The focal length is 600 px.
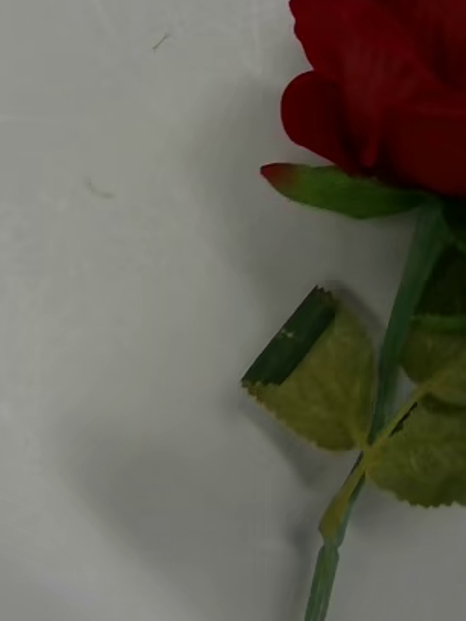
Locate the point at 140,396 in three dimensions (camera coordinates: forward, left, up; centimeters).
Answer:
(16.0, 2.5, -2.3)

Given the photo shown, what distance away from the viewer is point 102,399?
0.159m

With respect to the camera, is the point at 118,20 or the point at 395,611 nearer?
the point at 118,20

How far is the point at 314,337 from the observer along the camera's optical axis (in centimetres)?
15.4

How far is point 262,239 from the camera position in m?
0.161

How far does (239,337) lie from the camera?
0.162m

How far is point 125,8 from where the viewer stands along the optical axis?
152 mm

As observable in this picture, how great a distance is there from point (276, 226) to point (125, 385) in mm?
59

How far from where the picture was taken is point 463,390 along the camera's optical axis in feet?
0.478

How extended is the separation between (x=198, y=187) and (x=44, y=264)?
4.5cm

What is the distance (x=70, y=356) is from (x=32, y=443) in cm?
2.5

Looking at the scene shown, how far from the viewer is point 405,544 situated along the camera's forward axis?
0.563 ft

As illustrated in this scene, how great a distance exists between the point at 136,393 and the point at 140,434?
0.011 metres

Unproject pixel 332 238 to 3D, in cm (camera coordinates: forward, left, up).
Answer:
(16.3, -2.7, 2.0)

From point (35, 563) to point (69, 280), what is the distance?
0.077 metres

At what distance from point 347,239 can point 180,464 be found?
76 millimetres

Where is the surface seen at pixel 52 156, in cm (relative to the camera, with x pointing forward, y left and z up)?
(15.3, 4.7, 4.1)

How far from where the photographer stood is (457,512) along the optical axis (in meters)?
0.172

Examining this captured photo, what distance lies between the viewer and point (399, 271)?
165 millimetres
